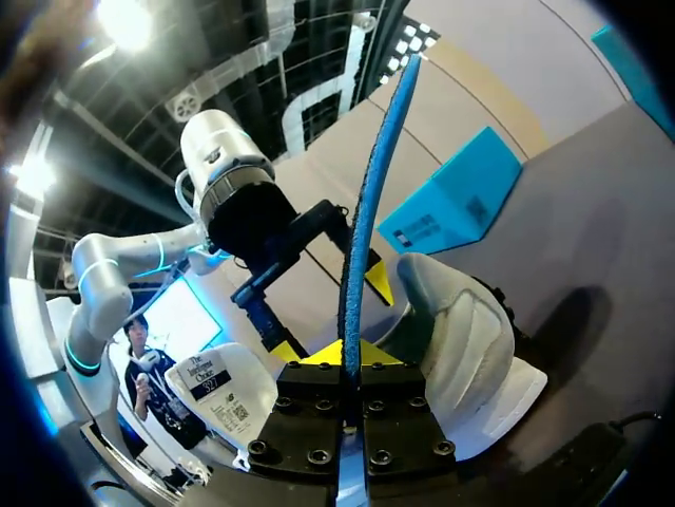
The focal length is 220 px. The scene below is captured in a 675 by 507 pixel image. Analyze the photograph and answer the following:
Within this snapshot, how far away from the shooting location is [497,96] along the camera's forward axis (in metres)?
1.359

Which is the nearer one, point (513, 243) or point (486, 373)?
point (486, 373)

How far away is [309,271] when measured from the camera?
5.383 ft

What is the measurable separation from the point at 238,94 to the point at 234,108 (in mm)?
314

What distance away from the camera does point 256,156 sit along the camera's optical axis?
0.205m

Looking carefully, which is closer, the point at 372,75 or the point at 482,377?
the point at 482,377

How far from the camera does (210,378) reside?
0.114 meters

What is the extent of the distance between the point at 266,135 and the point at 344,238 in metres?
5.410

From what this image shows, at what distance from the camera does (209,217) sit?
0.130 meters

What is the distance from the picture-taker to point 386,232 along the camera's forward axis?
0.652 m

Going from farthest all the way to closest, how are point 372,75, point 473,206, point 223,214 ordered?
point 372,75, point 473,206, point 223,214

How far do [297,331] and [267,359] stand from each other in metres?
0.443

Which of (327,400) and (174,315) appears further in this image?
(174,315)

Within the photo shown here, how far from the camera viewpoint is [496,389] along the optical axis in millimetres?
91

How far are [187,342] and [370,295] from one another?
6.108ft

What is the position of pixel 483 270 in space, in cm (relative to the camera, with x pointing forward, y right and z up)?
(27.2, 18.3, -1.6)

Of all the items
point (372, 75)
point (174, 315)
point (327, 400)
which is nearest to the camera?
point (327, 400)

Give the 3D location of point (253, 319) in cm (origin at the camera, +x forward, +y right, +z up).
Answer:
(18.3, -9.0, -5.4)

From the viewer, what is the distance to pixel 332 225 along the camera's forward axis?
194 millimetres

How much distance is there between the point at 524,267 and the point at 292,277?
63.46 inches

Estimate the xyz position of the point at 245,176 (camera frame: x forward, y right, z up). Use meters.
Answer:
(0.134, -0.074, 0.057)

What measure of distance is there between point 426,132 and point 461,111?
43.8 centimetres

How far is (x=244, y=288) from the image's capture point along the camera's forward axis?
0.616 feet
